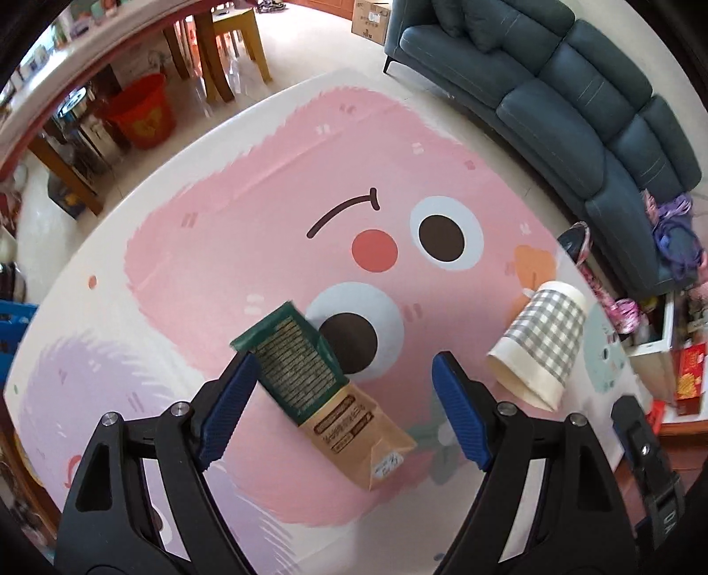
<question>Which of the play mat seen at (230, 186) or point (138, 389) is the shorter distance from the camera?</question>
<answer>That's point (138, 389).</answer>
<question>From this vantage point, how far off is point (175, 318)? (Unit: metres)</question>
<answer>About 0.156 m from the camera.</answer>
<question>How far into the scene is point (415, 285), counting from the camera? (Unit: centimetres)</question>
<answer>Roughly 18.1 cm from the viewpoint.</answer>
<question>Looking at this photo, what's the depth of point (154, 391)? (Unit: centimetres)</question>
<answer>Roughly 13.9 cm.</answer>
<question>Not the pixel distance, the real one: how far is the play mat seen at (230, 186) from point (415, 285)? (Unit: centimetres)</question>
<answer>The distance is about 15.6 cm.</answer>
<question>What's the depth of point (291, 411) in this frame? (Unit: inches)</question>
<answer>The depth is 4.2 in.</answer>
